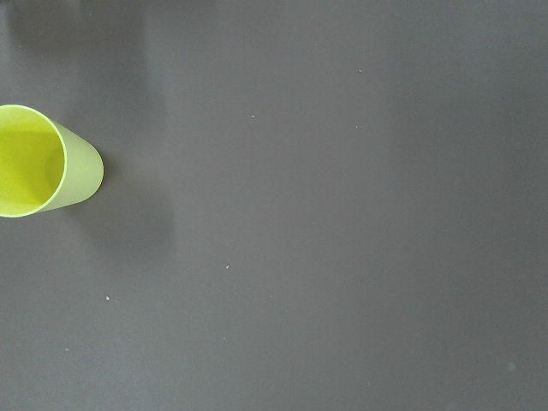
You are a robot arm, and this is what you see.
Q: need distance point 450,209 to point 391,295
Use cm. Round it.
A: Approx. 9 centimeters.
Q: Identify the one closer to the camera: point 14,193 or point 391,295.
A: Point 14,193.
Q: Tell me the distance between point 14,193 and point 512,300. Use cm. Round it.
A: Approx. 42 centimeters.
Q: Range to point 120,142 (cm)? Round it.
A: Approx. 35 centimeters.
